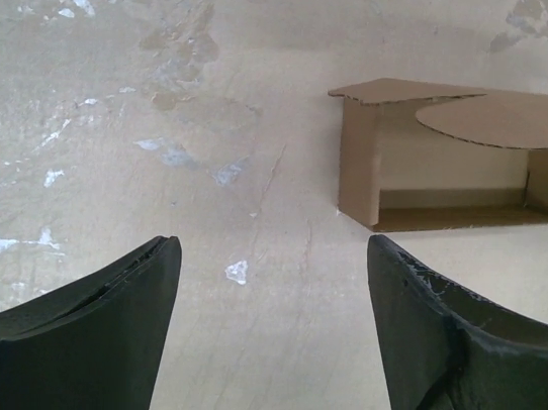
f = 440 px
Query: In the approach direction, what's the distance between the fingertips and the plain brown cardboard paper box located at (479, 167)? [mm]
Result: Something like 163 mm.
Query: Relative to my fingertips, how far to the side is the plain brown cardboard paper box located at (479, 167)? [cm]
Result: 16.1 cm to the right.
